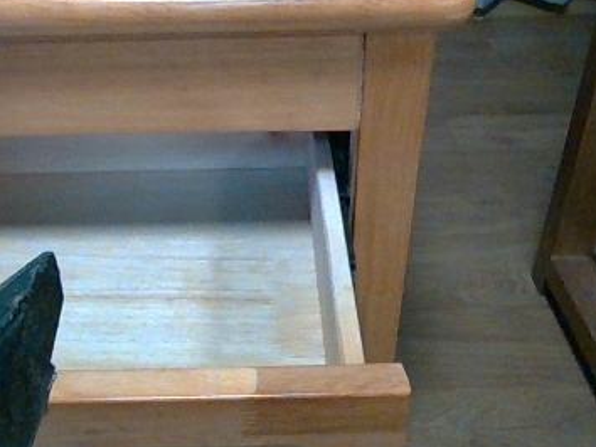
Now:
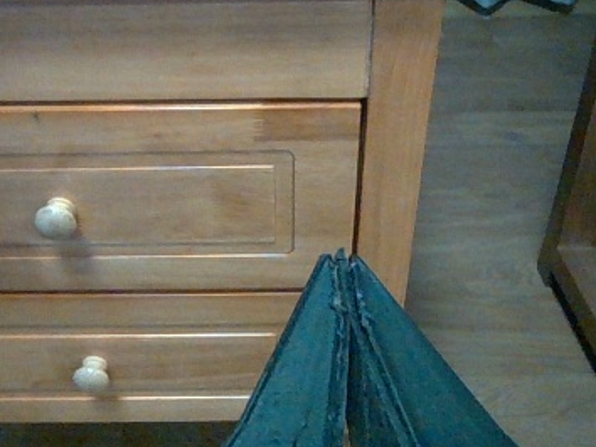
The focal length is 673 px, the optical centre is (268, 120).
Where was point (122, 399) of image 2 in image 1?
hidden
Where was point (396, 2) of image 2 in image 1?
[387, 37]
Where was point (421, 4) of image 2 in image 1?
[413, 39]
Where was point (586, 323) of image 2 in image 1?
[580, 334]
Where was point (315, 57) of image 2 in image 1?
[306, 92]
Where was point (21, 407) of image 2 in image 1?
hidden
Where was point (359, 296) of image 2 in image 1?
on the gripper
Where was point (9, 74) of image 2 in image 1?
out of view
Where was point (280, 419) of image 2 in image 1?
on the gripper
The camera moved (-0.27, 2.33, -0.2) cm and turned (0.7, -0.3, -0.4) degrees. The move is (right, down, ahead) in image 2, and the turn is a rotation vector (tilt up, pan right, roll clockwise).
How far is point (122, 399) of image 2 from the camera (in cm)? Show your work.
Match in image 1: hidden, so can't triangulate
Depth by eye ≈ 51.7 cm
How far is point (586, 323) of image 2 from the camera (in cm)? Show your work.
Match in image 1: (580, 334)
Lens distortion: small
Corrected for the turn = (580, 334) rotated by (-0.7, 0.3, 0.4) degrees = (584, 346)
Shift in y = 346 - 323 = 23 px
Pixels from centre = 346 - 120 = 226 px
Depth = (focal length * move down - pixels from centre * move ahead) / shift = (673 * 2.33 - 226 * (-0.2)) / 23 = (1568.09 - (-45.2)) / 23 = 1613.29 / 23 = 70.1 cm
